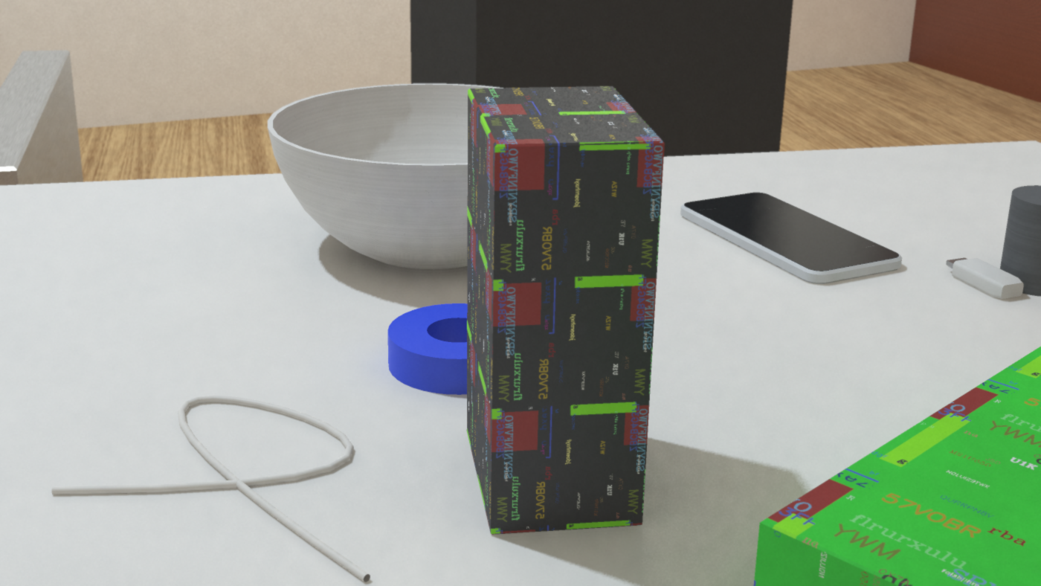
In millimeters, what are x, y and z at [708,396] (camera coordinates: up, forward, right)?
(-51, 663, 92)

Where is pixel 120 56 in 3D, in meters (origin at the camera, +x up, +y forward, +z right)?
(0.656, 3.775, -1.113)

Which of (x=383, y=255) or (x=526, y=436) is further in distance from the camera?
(x=383, y=255)

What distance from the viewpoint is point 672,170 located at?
3.363ft

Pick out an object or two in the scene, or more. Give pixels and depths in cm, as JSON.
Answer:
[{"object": "phone", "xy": [791, 238], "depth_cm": 85.9}, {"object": "box", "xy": [561, 305], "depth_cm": 50.9}]

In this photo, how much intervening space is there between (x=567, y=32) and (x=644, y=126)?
4.225ft

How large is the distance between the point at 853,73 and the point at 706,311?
4090mm

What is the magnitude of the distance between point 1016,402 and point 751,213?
0.384m

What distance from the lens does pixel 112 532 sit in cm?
53.8

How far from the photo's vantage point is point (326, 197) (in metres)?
0.770

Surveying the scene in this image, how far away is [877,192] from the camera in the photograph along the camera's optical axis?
0.981 meters

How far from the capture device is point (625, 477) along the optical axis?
0.540 meters

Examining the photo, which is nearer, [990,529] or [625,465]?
[990,529]

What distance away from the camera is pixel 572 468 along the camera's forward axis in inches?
21.07

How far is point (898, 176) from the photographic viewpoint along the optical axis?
102.1 cm

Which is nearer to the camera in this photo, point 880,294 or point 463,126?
point 880,294

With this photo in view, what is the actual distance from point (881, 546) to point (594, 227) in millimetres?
152

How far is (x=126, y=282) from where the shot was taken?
0.790 m
